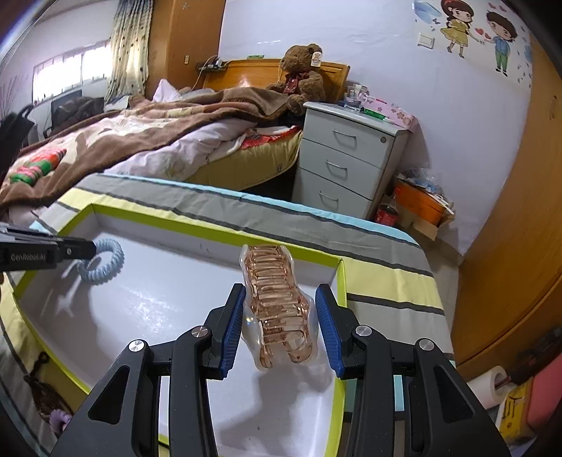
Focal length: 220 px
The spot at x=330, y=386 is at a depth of ten centimetres.
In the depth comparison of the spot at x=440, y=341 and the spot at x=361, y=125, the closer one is the spot at x=440, y=341.
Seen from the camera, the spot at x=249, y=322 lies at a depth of ten centimetres.
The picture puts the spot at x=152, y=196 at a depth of twenty-five centimetres.
